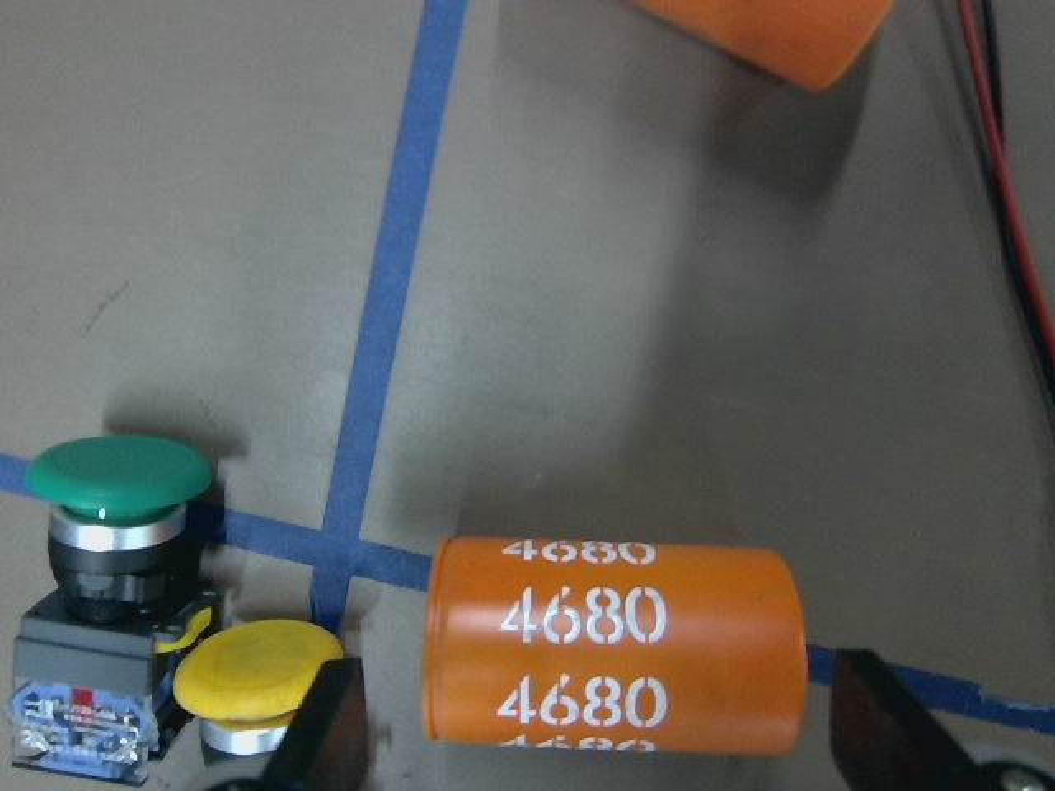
**Which way should the camera turn, right or left, for the green button @ 111,478 to still be visible after whatever is at the centre of the current view has left the frame?**
Left

**If the yellow button @ 254,671 drifted to the left in the image, would it gain clearance from the orange cylinder @ 566,643?**
Yes

**If someone named the wrong side of the yellow button @ 254,671 for the orange cylinder @ 566,643 from the camera's view, which side would a correction say: right or left?**
Right

**Which vertical edge of the frame is the closest one to the green button @ 111,478, left or right?**
Left

